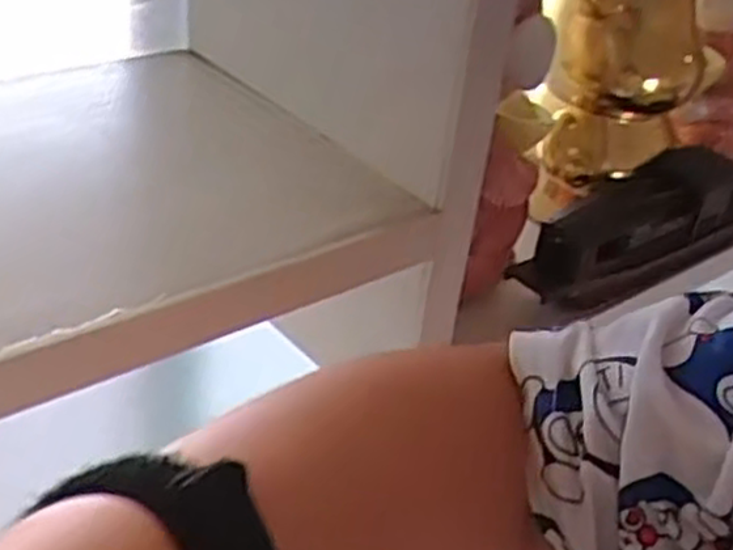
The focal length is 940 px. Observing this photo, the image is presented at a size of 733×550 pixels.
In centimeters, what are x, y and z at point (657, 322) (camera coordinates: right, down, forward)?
(8.7, 1.4, 28.2)

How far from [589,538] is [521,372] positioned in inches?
2.11

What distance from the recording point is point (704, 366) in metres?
0.271

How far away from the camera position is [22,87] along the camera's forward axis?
0.451 metres

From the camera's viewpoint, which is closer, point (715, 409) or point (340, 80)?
point (715, 409)

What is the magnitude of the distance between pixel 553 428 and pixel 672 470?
36 millimetres

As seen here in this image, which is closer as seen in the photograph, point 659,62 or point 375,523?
point 375,523

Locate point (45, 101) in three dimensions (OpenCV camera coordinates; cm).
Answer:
(-15.0, -8.1, 43.6)

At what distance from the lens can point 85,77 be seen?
0.466 meters

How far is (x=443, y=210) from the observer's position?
0.383m

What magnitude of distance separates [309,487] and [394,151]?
0.377 metres

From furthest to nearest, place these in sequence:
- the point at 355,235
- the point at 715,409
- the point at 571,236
the point at 571,236 → the point at 355,235 → the point at 715,409

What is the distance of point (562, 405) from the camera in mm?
286

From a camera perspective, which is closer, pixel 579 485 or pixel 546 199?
pixel 579 485

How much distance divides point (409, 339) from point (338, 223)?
72 mm

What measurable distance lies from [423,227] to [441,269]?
0.024m

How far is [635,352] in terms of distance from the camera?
11.31 inches

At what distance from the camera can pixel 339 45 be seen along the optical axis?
0.470 meters

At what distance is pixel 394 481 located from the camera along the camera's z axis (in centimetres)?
27.3

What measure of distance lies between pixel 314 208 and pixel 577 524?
18.2cm

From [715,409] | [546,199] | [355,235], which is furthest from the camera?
[546,199]

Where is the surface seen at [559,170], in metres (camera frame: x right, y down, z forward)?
(0.116, -0.062, 0.563)

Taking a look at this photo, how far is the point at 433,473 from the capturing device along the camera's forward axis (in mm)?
278
